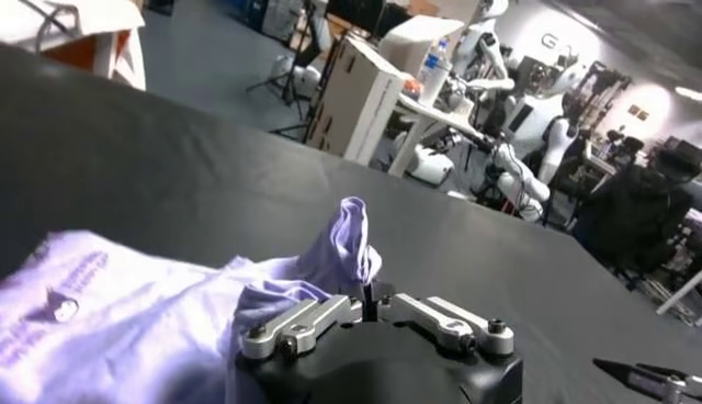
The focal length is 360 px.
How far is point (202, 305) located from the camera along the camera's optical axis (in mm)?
246

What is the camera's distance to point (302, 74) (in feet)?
11.763

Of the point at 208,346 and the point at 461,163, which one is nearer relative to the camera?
the point at 208,346

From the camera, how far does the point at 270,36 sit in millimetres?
5651

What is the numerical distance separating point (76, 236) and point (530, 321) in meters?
0.513

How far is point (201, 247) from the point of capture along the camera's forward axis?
0.342m

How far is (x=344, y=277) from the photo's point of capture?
0.247 metres

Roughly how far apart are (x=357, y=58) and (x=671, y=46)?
19.104 feet

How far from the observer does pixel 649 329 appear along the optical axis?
0.624 meters

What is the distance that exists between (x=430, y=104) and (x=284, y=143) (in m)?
1.039

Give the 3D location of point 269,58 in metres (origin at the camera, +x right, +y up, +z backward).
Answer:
(-1.018, 1.782, -4.451)

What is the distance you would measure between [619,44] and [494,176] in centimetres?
495.1

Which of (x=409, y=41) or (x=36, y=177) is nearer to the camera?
(x=36, y=177)

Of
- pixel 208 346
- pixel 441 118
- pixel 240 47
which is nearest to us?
pixel 208 346

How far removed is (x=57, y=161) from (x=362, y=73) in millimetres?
1227

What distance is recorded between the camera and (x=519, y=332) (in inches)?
17.71

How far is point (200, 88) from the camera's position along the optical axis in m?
2.789

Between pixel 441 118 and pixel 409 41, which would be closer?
pixel 441 118

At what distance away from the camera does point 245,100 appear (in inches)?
116.97

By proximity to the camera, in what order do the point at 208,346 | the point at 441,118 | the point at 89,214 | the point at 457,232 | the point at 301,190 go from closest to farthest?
the point at 208,346, the point at 89,214, the point at 301,190, the point at 457,232, the point at 441,118

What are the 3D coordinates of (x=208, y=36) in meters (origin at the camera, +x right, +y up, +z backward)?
(-1.642, 1.909, -4.124)

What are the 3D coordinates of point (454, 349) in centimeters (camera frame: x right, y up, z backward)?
(4.4, -6.2, -15.2)

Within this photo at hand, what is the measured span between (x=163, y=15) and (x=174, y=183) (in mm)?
4642
